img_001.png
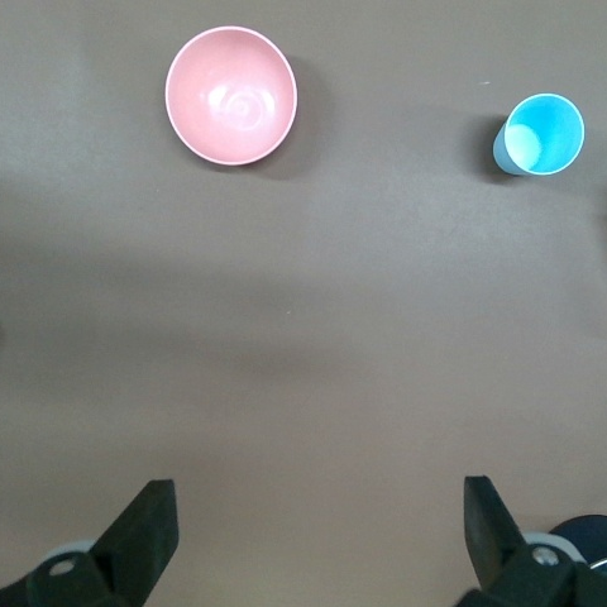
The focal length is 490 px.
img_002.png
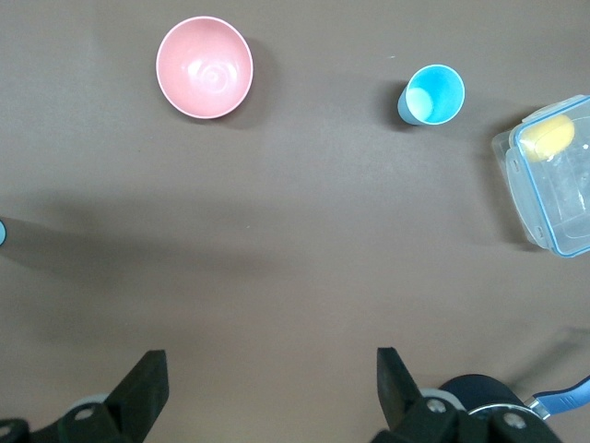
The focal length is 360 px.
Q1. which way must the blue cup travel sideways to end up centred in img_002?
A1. Left

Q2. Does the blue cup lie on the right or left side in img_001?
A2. Right

